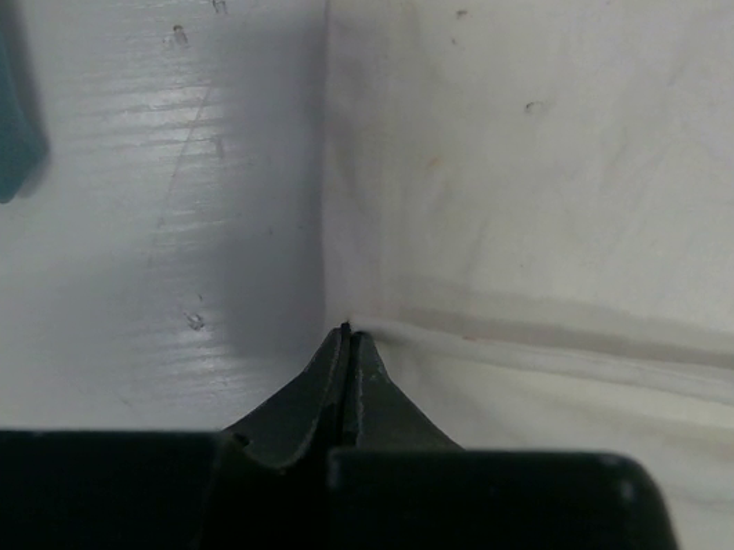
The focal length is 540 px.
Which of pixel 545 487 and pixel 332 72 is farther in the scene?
pixel 332 72

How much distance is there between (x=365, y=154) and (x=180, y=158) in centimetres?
5.2

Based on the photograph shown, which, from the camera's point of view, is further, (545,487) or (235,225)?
(235,225)

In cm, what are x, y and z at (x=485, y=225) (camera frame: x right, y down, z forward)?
(3.8, -1.6, 17.2)

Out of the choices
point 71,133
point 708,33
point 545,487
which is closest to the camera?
point 545,487

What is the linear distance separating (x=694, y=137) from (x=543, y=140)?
0.178 feet

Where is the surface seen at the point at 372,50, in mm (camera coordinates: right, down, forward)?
(2, -63, 151)

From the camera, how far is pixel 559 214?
176 millimetres

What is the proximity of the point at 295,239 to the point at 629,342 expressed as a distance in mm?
127

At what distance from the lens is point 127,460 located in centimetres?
3.3

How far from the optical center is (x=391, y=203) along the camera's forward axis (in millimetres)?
165

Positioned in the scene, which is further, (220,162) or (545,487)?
(220,162)

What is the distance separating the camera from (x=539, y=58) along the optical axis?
0.160 meters

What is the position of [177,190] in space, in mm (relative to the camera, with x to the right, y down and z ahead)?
(-53, -24, 153)

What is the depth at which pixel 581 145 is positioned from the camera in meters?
0.170

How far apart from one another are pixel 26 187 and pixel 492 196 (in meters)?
0.133

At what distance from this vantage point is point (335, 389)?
0.331 ft

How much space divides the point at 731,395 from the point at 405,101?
0.567 feet

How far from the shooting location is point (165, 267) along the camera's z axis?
0.159 meters

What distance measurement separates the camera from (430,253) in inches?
6.76

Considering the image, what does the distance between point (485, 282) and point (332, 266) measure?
2.02 inches

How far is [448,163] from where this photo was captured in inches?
6.47

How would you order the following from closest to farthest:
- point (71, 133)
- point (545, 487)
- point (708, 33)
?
point (545, 487), point (71, 133), point (708, 33)
